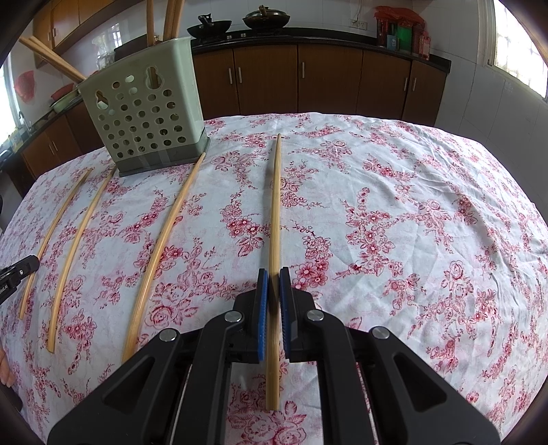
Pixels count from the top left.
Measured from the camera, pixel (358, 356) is 2.5 in away.
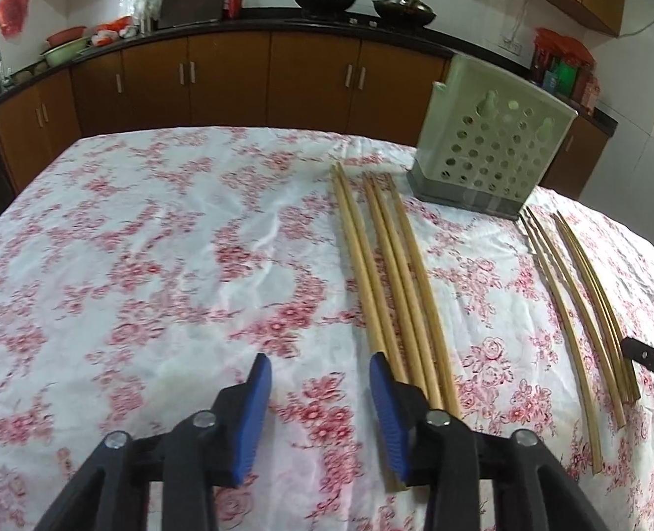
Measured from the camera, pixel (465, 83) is 7.2 in away.
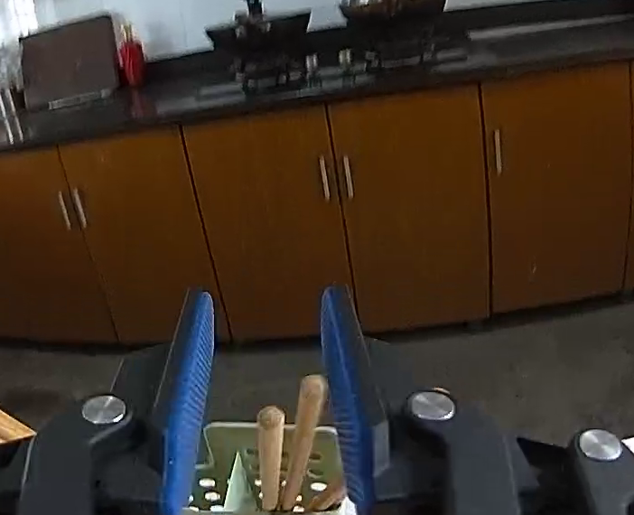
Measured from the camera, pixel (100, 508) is 2.7 in away.
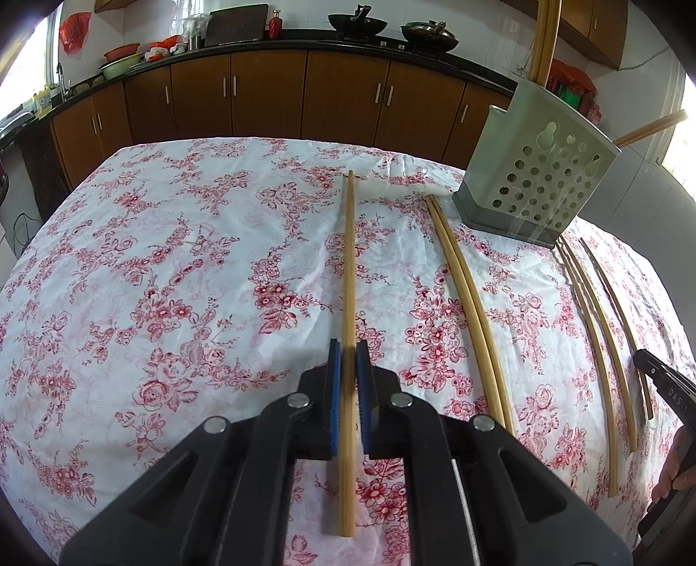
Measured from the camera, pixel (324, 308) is 5.6 in away.
